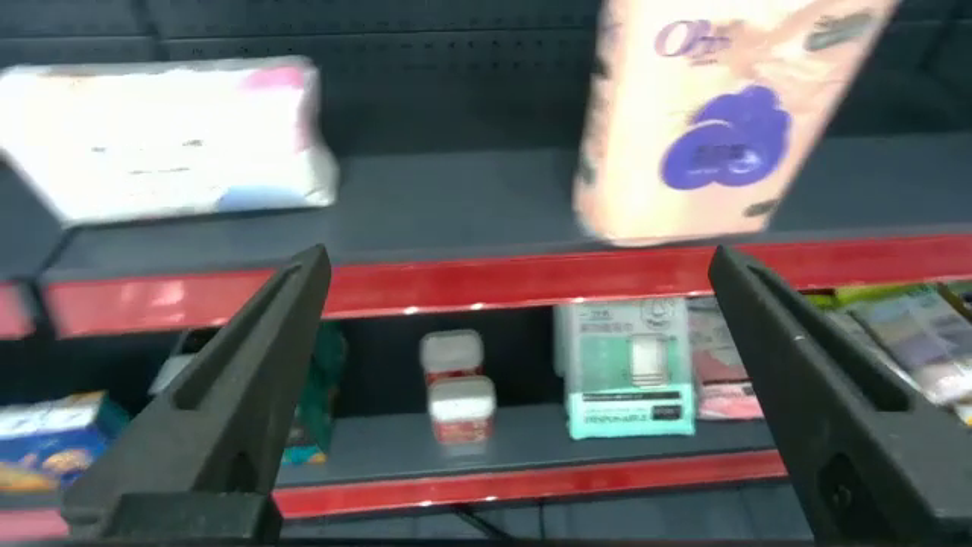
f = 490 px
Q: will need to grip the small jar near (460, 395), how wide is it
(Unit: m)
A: 0.081 m
